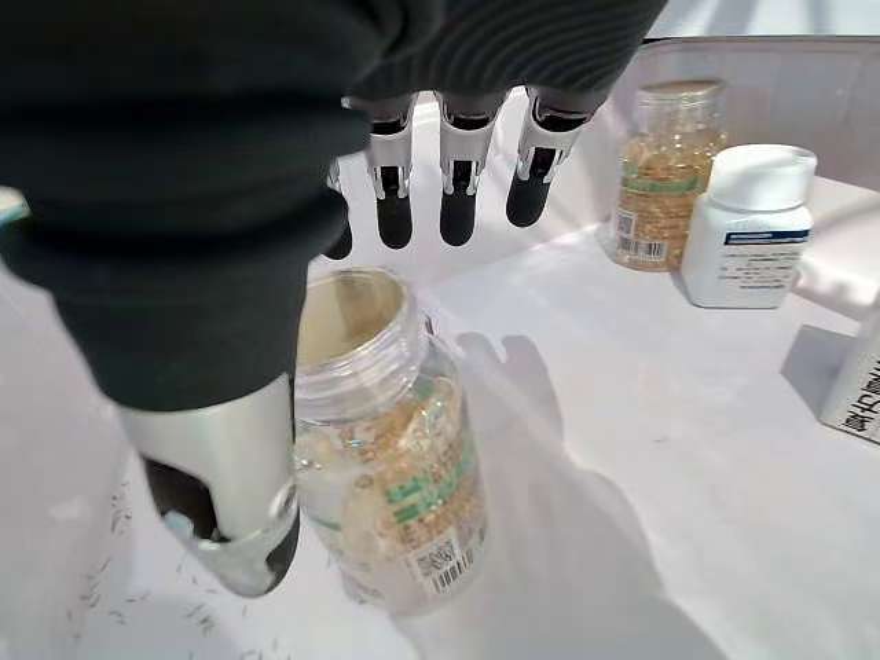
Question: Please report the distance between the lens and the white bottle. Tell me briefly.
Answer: About 187 millimeters from the camera.

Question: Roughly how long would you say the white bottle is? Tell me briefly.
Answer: 74 millimeters or so.

